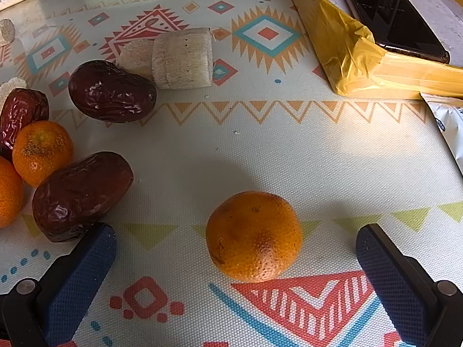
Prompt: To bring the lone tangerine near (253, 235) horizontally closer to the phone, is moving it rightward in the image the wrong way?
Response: No

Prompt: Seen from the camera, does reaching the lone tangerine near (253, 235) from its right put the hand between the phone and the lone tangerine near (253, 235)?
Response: Yes

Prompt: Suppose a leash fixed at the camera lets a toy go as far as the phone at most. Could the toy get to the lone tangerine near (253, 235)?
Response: Yes

